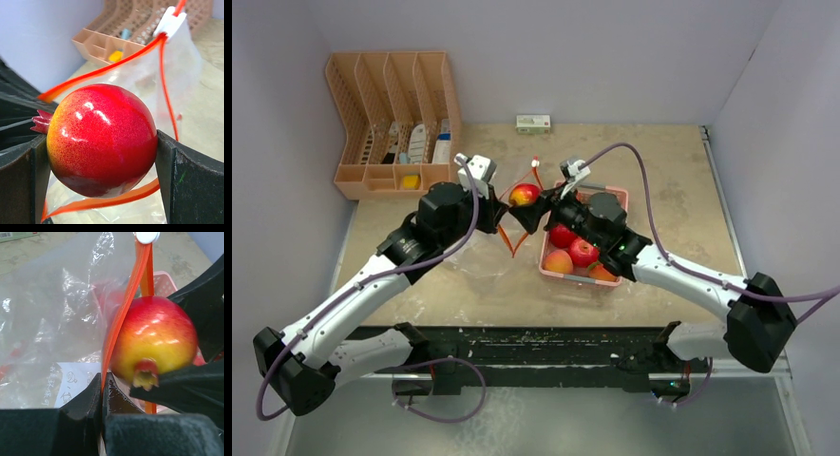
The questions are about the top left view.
Q1. Does the red-yellow toy pomegranate located at (93, 126) have a width larger than 110mm?
A: No
B: Yes
A1. A

Q2. Find the distance between the red-yellow toy pomegranate located at (93, 126) and the camera.
A: 66mm
B: 97mm
A2. B

